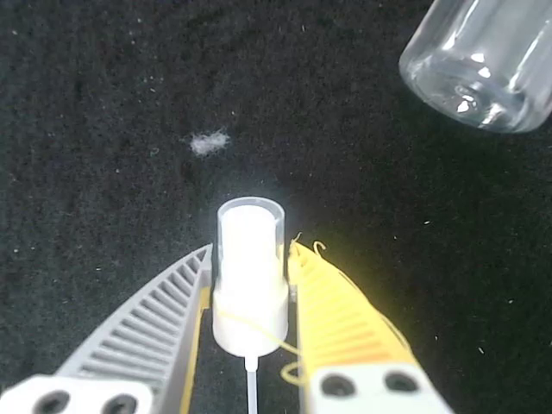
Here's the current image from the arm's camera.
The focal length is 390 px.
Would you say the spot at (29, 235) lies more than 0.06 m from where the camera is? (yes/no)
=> Yes.
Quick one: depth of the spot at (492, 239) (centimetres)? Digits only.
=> 14.4
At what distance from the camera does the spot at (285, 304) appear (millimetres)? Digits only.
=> 117
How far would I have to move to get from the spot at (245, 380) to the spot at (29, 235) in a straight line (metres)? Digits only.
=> 0.094
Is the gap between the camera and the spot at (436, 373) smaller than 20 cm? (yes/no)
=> Yes.
